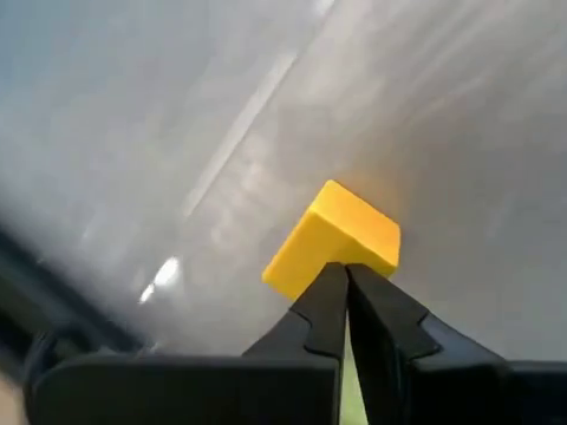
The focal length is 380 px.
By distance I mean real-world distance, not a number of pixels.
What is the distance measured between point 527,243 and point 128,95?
14.7 cm

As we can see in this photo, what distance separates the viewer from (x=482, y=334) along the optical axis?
0.135 meters

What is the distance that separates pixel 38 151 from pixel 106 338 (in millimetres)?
86

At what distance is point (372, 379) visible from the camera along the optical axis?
7.5 centimetres

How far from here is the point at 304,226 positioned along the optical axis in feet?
0.329

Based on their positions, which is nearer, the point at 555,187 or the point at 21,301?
the point at 555,187

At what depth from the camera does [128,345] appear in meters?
0.178

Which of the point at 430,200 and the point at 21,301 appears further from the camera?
the point at 21,301

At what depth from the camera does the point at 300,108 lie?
12.5 centimetres

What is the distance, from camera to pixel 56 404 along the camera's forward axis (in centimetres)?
3.8

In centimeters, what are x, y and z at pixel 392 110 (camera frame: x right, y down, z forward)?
(3.4, -3.2, 11.7)

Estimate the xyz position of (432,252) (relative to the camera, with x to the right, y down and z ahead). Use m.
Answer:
(0.051, 0.014, 0.129)

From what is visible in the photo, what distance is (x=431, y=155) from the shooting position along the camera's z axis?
0.119 meters

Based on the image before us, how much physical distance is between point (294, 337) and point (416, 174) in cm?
7.8

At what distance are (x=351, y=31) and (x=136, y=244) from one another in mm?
119

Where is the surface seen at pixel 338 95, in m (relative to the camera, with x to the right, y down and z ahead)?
(0.017, -0.037, 0.120)

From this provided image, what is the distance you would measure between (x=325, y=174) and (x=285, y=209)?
0.020 m

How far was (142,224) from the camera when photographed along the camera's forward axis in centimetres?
16.1

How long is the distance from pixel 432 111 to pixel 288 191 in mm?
54

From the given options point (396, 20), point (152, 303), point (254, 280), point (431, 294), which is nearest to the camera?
point (396, 20)

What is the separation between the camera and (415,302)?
0.077m

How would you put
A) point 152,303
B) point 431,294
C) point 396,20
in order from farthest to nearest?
point 152,303 → point 431,294 → point 396,20

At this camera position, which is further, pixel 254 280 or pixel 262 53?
pixel 254 280
